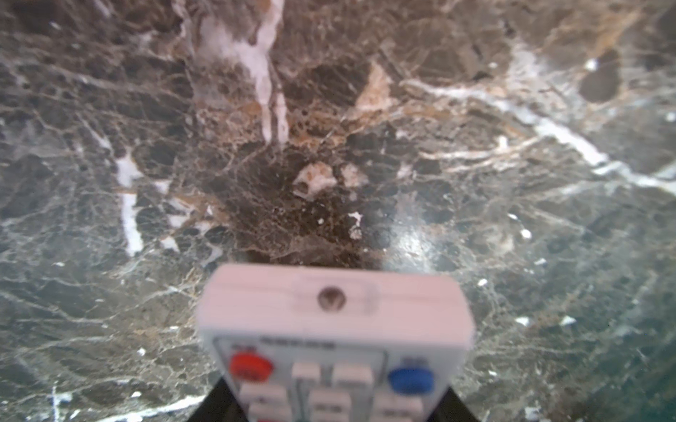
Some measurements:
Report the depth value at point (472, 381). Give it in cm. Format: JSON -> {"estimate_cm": 15.6}
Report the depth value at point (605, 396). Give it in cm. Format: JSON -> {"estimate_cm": 18.0}
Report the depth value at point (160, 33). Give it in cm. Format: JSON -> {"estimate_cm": 6.9}
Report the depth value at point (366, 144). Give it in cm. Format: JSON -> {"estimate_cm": 9.0}
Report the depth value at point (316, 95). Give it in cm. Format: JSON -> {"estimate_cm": 8.1}
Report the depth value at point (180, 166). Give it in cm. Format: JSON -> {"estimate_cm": 8.5}
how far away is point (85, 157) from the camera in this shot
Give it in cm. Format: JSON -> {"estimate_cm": 8.0}
